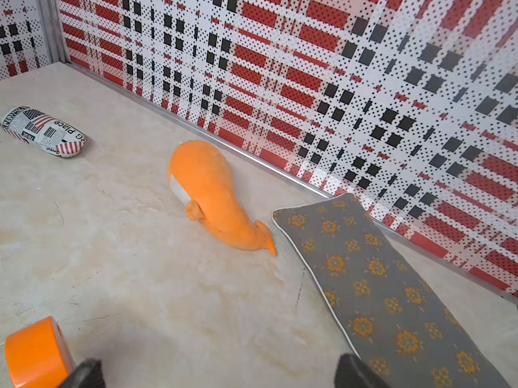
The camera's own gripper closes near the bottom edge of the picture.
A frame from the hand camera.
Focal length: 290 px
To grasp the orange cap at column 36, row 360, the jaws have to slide left.
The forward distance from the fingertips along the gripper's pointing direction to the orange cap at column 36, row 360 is 7.7 cm.
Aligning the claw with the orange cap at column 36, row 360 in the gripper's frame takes 13.0 cm to the left and 8.9 cm down.
